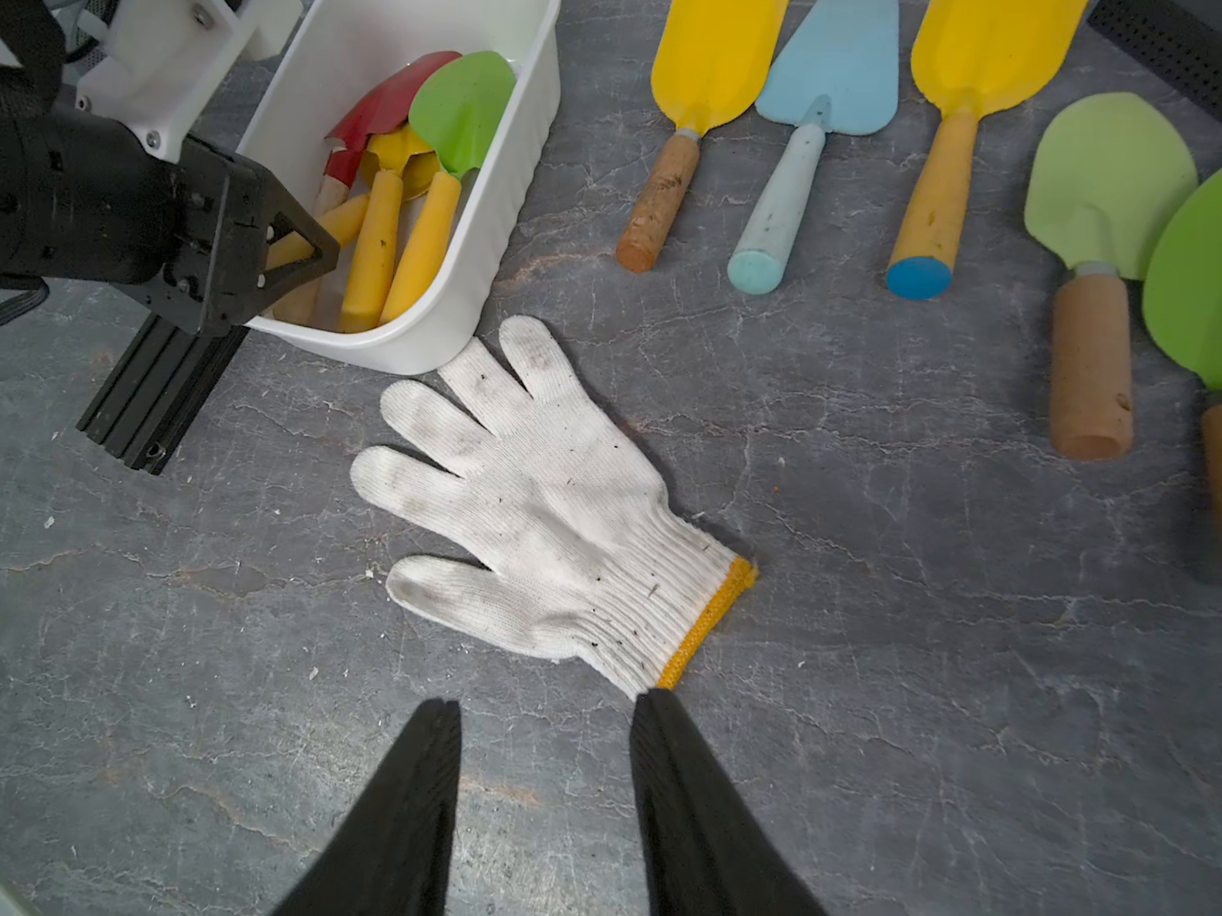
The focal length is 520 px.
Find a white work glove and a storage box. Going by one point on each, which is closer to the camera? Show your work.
White work glove: pixel (605, 584), depth ≈ 24.7 cm
Storage box: pixel (364, 35), depth ≈ 35.3 cm
Comparison: 24.7 < 35.3
Closer: white work glove
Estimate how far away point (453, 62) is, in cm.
33.3
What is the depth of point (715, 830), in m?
0.07
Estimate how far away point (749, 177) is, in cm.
30.3
